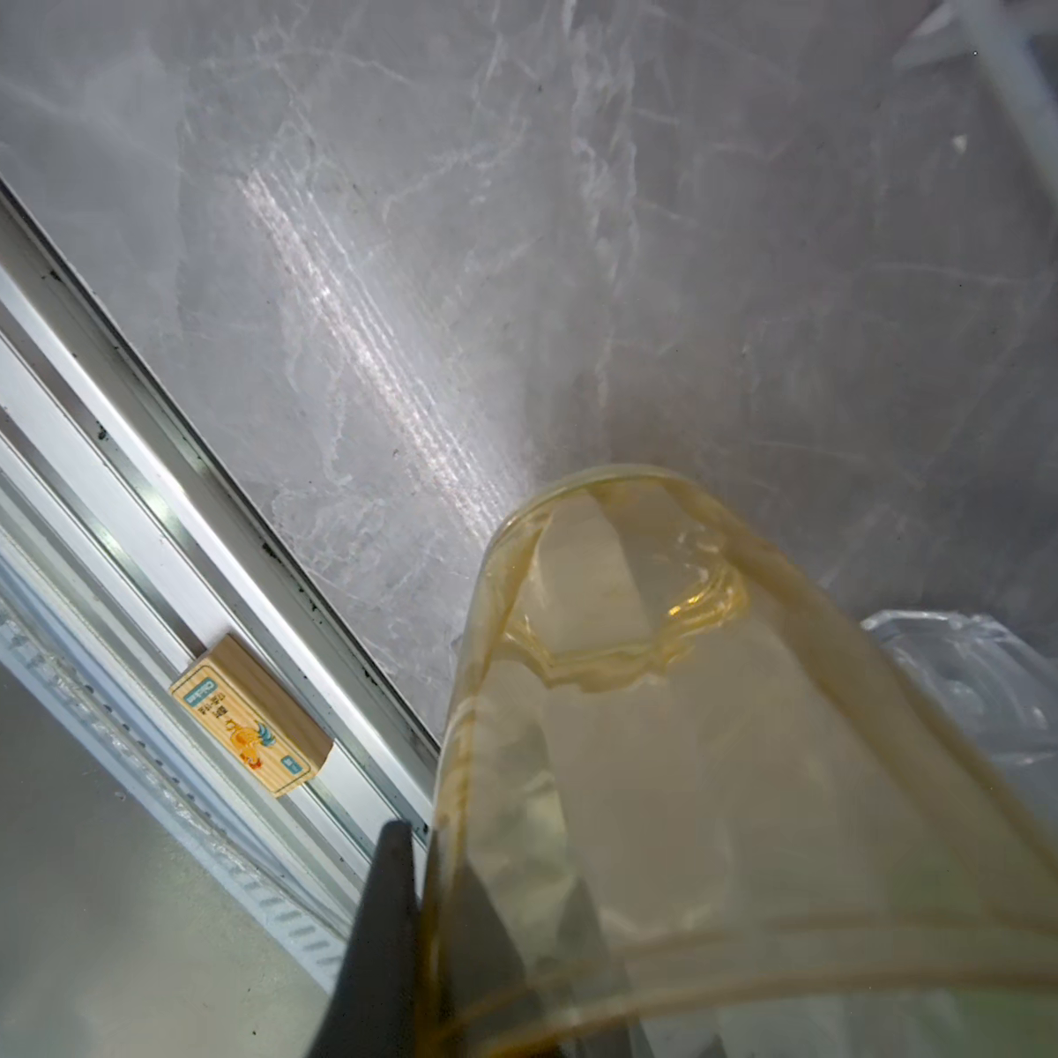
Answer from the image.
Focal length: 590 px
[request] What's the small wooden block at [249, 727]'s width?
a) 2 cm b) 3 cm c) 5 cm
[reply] b
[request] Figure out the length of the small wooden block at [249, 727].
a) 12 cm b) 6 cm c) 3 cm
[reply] b
